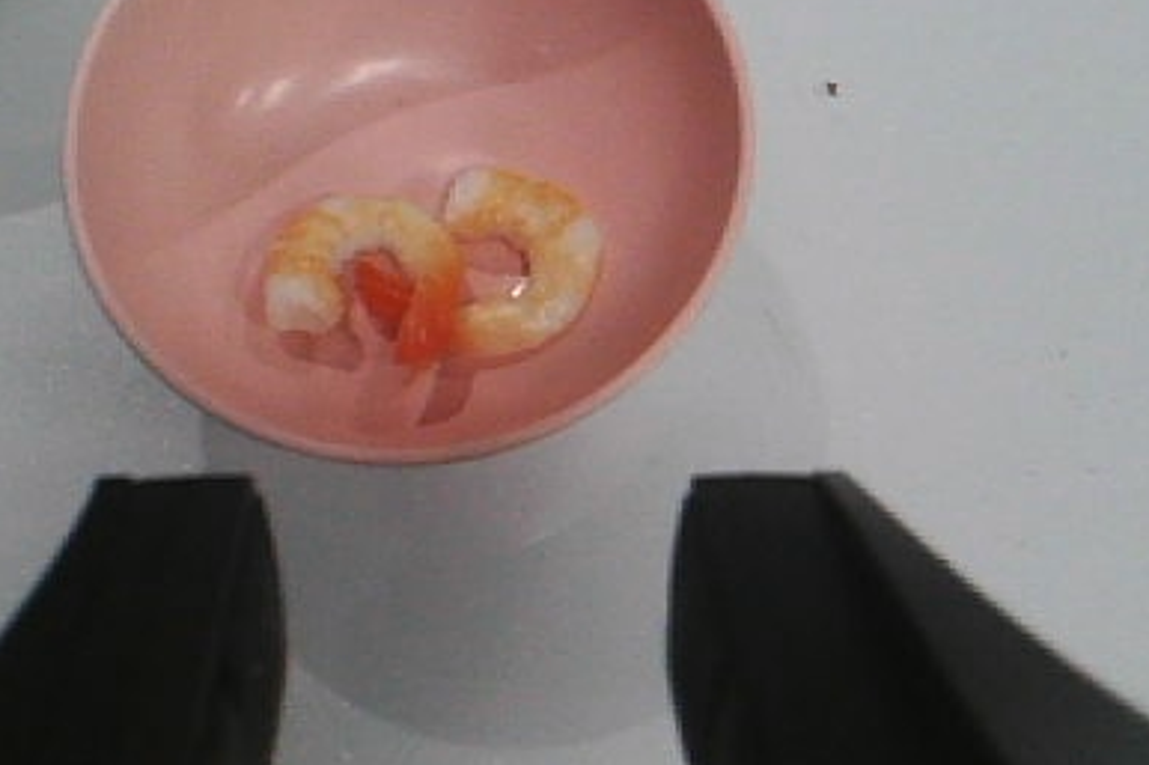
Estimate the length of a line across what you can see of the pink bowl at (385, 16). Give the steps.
Actual size: about 13.3 cm
Edges: (66, 148), (751, 148)
Size in the image = 751 - 66 = 685 px
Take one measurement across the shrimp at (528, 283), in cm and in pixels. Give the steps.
Actual size: about 3.9 cm
Edges: (518, 175), (535, 347)
Size in the image = sqrt((535 - 518)^2 + (347 - 175)^2) = 173 px
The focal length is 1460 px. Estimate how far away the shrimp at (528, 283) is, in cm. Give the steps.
Depth = focal length * actual size / size in the image = 1460 * 3.9 / 173 = 32.9 cm
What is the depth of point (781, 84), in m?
0.354
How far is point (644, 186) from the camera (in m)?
0.314
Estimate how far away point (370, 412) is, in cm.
30.9
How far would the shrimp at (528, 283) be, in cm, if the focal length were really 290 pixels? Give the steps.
Depth = focal length * actual size / size in the image = 290 * 3.9 / 173 = 6.5 cm
